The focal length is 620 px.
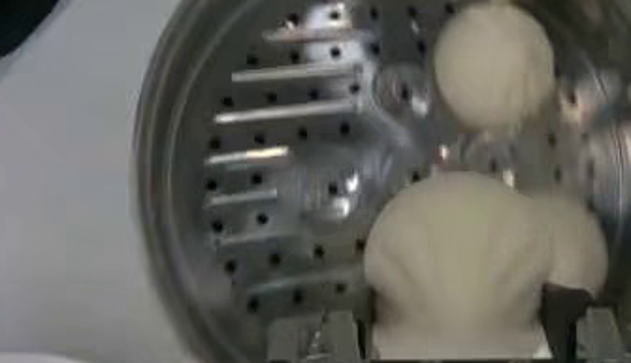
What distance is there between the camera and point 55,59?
51.9 cm

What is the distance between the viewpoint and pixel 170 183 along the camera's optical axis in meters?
0.353

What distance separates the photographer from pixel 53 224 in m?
0.506

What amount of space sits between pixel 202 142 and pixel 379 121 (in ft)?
0.337

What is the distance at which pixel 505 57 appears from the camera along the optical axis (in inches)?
13.36

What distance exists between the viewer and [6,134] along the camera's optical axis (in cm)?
51.1

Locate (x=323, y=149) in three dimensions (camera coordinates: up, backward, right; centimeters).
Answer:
(1.9, -37.4, 0.6)

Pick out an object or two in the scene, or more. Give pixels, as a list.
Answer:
- baozi [462,260]

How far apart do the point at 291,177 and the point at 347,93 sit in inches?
2.41

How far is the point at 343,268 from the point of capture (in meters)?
0.369

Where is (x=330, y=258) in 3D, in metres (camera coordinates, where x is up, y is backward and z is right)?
(-0.045, -0.369, 0.010)

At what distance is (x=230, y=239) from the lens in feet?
1.201

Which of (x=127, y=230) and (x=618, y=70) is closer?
(x=618, y=70)

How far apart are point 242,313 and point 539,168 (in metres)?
0.199

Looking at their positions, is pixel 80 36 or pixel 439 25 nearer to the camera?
pixel 439 25

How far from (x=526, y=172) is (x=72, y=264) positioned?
1.120ft

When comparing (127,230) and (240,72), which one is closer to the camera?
(240,72)

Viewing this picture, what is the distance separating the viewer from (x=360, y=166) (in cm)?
37.4
